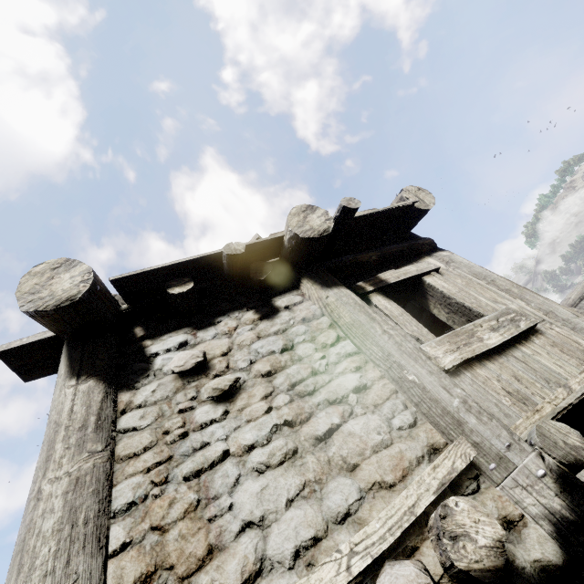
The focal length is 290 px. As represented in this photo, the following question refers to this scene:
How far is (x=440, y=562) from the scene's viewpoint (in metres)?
1.52

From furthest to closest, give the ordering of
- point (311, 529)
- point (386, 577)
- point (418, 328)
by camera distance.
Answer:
1. point (418, 328)
2. point (311, 529)
3. point (386, 577)

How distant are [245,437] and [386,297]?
92.1 inches

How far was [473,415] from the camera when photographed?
207 cm

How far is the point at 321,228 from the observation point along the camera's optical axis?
3.38 m

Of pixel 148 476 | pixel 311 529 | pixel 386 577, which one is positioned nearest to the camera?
pixel 386 577

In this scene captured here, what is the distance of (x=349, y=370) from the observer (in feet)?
8.55

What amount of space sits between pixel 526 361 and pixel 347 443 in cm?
205

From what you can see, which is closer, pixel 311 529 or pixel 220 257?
pixel 311 529

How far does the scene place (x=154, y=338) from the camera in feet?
9.91

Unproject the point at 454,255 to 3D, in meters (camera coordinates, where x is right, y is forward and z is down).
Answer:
(2.40, 4.31, -0.55)

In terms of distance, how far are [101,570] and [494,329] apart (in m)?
3.58

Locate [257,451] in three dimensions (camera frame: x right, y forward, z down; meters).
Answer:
(-0.24, 2.04, 1.11)

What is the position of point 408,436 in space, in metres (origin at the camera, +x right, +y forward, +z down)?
(0.83, 2.09, 1.04)

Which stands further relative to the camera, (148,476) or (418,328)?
(418,328)

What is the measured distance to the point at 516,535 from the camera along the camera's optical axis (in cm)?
161

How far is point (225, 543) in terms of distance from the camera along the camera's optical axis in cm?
162

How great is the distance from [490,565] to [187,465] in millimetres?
1750

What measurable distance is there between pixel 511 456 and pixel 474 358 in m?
1.11

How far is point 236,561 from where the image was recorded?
5.08ft

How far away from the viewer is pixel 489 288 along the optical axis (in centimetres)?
376

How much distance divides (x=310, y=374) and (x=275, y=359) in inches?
15.0

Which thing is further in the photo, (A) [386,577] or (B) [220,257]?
(B) [220,257]
